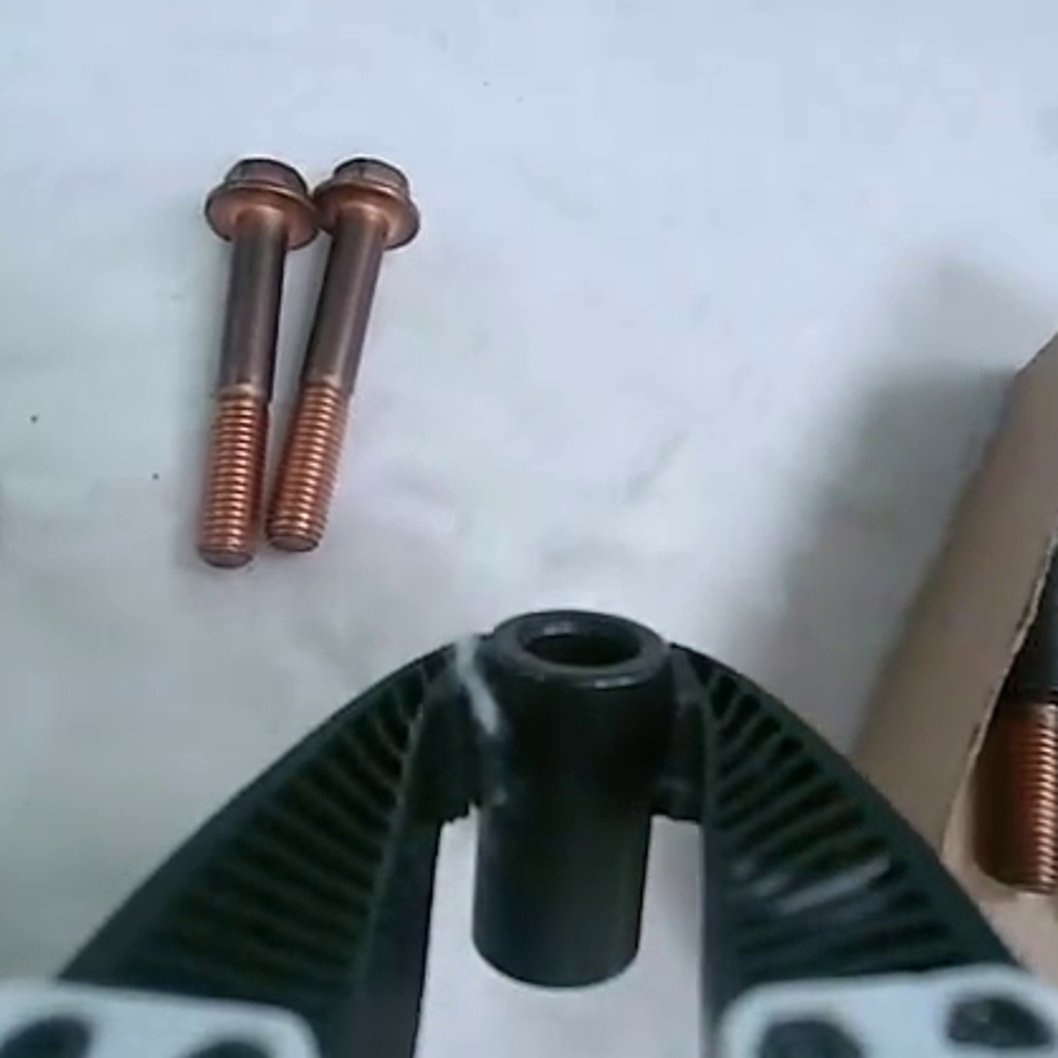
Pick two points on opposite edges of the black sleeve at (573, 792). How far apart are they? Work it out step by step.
Actual span ≈ 4.2 cm
Edge pixels: (573, 613), (573, 988)
Span in the image = 988 - 613 = 375 px
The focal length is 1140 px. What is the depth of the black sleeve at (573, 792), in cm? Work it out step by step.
Depth = focal length × actual span / span in the image = 1140 × 4.2 / 375 = 12.8 cm
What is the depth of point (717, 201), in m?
0.260
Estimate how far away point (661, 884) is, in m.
0.192
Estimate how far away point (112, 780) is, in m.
0.176
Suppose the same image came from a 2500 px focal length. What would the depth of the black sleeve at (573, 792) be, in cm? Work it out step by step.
Depth = focal length × actual span / span in the image = 2500 × 4.2 / 375 = 28.0 cm
